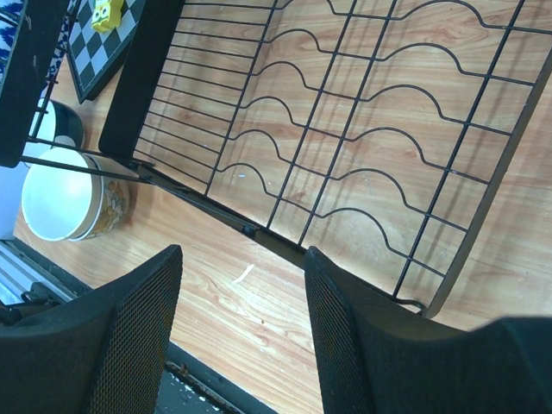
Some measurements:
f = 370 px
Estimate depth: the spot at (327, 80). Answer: 36.3 centimeters.
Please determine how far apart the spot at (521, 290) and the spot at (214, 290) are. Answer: 28.2 centimeters.
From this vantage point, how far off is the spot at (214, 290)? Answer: 41.0 centimeters.
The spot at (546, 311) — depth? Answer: 25.6 centimeters.
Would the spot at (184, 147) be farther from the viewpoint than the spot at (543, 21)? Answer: Yes.
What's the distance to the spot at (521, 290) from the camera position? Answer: 26.5 centimeters.
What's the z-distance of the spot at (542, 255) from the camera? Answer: 26.1 centimeters.
